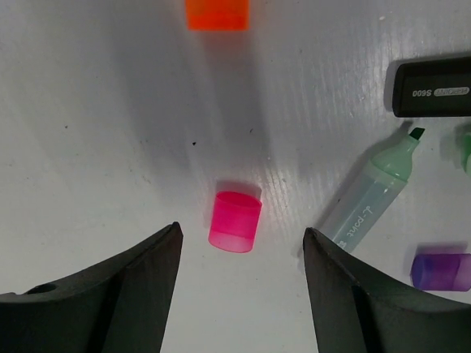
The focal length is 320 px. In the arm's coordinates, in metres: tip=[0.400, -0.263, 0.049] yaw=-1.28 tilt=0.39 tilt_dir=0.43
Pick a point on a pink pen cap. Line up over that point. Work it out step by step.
Pink pen cap: pixel (235, 221)
Going straight down, the gripper lands at: (246, 209)
Offset right in the image ≈ -0.006 m
Offset up in the image ≈ -0.007 m
Image right, in the arm's axes = (cos(yaw), sin(yaw)) = (cos(-1.28), sin(-1.28)) = (0.287, -0.958)
Image up, in the arm's axes = (-sin(yaw), cos(yaw)) = (0.958, 0.287)
Move = offset right × image right + offset up × image up = -0.006 × (0.287, -0.958) + (-0.007) × (0.958, 0.287) = (-0.008, 0.004) m
New position = tip + move = (0.400, -0.263) + (-0.008, 0.004) = (0.392, -0.259) m
Distance to move = √((-0.008)² + 0.004²) = 0.009 m
Lined up before the move (within 0.02 m)? 0.009 < 0.02, so yes
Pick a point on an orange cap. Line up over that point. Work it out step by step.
Orange cap: pixel (217, 15)
Going straight down, the gripper lands at: (246, 209)
Offset right in the image ≈ -0.012 m
Offset up in the image ≈ 0.091 m
Image right, in the arm's axes = (cos(yaw), sin(yaw)) = (cos(-1.28), sin(-1.28)) = (0.287, -0.958)
Image up, in the arm's axes = (-sin(yaw), cos(yaw)) = (0.958, 0.287)
Move = offset right × image right + offset up × image up = -0.012 × (0.287, -0.958) + 0.091 × (0.958, 0.287) = (0.084, 0.038) m
New position = tip + move = (0.400, -0.263) + (0.084, 0.038) = (0.484, -0.225) m
Distance to move = √(0.084² + 0.038²) = 0.092 m
Lined up before the move (within 0.02 m)? 0.092 ≥ 0.02, so no
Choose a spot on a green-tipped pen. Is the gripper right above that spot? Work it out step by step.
Green-tipped pen: pixel (373, 195)
Going straight down, the gripper lands at: (246, 209)
Offset right in the image ≈ 0.066 m
Offset up in the image ≈ 0.010 m
Image right, in the arm's axes = (cos(yaw), sin(yaw)) = (cos(-1.28), sin(-1.28)) = (0.287, -0.958)
Image up, in the arm's axes = (-sin(yaw), cos(yaw)) = (0.958, 0.287)
Move = offset right × image right + offset up × image up = 0.066 × (0.287, -0.958) + 0.010 × (0.958, 0.287) = (0.029, -0.060) m
New position = tip + move = (0.400, -0.263) + (0.029, -0.060) = (0.429, -0.323) m
Distance to move = √(0.029² + (-0.060)²) = 0.067 m
Lined up (within 0.02 m)? 0.067 ≥ 0.02, so no
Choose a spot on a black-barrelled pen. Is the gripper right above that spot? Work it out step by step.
Black-barrelled pen: pixel (455, 83)
Going straight down, the gripper lands at: (246, 209)
Offset right in the image ≈ 0.091 m
Offset up in the image ≈ 0.066 m
Image right, in the arm's axes = (cos(yaw), sin(yaw)) = (cos(-1.28), sin(-1.28)) = (0.287, -0.958)
Image up, in the arm's axes = (-sin(yaw), cos(yaw)) = (0.958, 0.287)
Move = offset right × image right + offset up × image up = 0.091 × (0.287, -0.958) + 0.066 × (0.958, 0.287) = (0.089, -0.068) m
New position = tip + move = (0.400, -0.263) + (0.089, -0.068) = (0.489, -0.331) m
Distance to move = √(0.089² + (-0.068)²) = 0.112 m
Lined up (within 0.02 m)? 0.112 ≥ 0.02, so no
